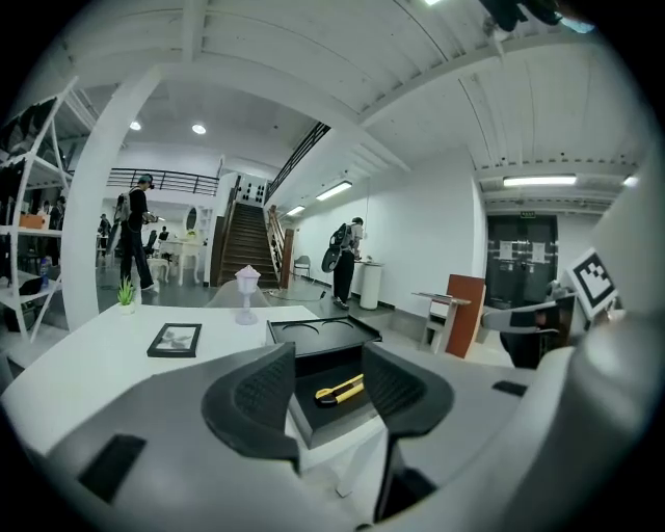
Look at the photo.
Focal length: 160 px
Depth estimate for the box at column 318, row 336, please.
34.0 centimetres.

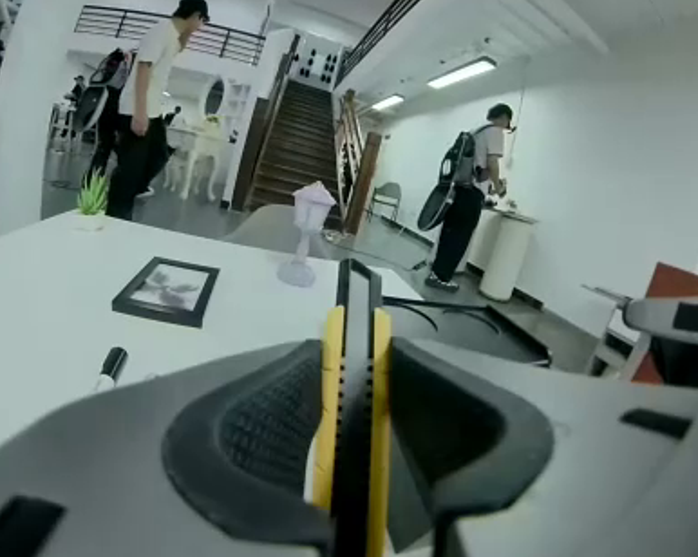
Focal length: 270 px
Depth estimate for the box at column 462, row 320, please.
37.5 centimetres.

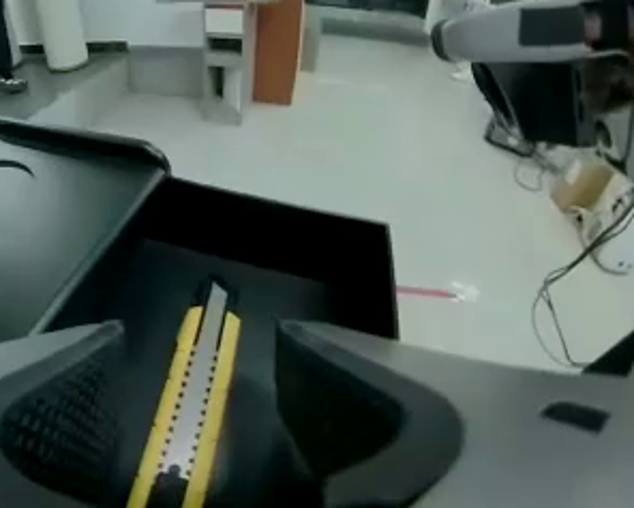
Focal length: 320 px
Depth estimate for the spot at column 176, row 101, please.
194.6 centimetres.

